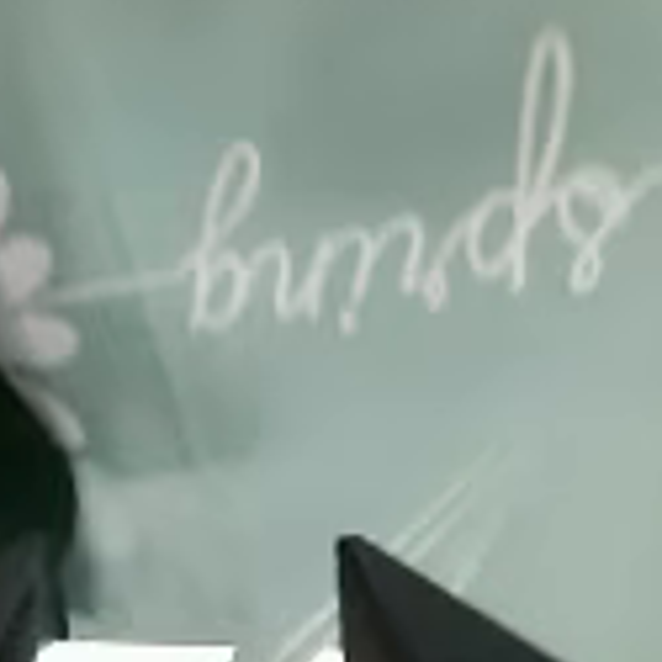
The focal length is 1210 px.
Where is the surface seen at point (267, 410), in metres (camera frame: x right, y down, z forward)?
(-0.014, 0.018, 0.269)

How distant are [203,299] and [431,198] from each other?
0.198 ft

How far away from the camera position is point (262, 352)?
26.4 cm

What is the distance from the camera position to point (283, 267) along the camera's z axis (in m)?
0.254

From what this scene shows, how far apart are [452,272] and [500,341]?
0.052 feet

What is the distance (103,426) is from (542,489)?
0.110 m

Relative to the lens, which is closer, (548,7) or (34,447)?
(548,7)

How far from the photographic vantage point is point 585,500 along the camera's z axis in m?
0.240

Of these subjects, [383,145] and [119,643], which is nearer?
[383,145]

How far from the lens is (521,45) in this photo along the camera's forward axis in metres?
0.215

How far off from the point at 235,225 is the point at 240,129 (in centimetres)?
2.1

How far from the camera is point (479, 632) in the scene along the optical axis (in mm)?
157

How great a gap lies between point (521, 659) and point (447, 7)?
11.9 centimetres

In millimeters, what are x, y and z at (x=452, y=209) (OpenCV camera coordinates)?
(22, -23, 231)

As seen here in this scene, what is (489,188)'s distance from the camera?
226 mm

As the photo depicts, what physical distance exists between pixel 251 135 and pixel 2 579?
112 mm

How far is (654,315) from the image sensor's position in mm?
221

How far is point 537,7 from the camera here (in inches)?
8.32

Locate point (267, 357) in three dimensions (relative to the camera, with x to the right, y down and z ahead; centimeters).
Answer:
(-1.4, 0.6, 26.3)

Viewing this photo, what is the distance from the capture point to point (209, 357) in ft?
0.890
